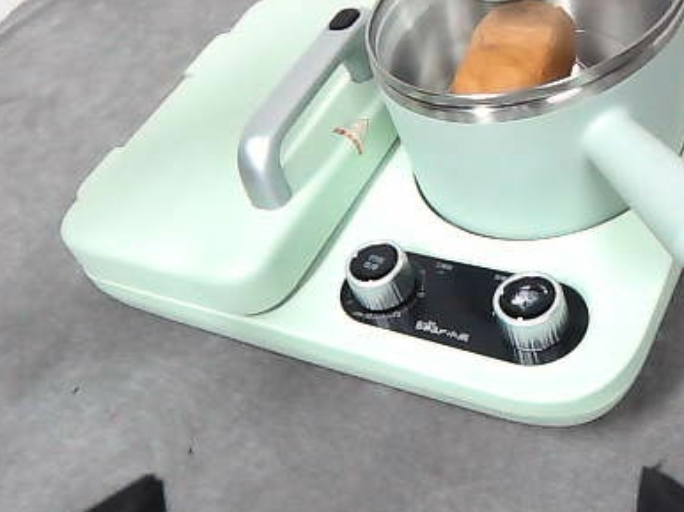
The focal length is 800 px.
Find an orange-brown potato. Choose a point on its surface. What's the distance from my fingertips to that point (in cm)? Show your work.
Where the fingertips would meet: at (406, 499), depth ≈ 12.3 cm
Orange-brown potato: at (521, 48), depth ≈ 37.8 cm
Forward = object depth − fingertip depth = 37.8 − 12.3 = 25.5 cm
Right of the fingertips ≈ 5.6 cm
Down from the fingertips ≈ -15.2 cm
Total distance = √(forward² + right² + down²) = √(25.5² + 5.6² + (-15.2)²) = 30.2 cm
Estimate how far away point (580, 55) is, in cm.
40.1
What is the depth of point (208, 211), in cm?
45.1
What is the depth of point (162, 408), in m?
0.484
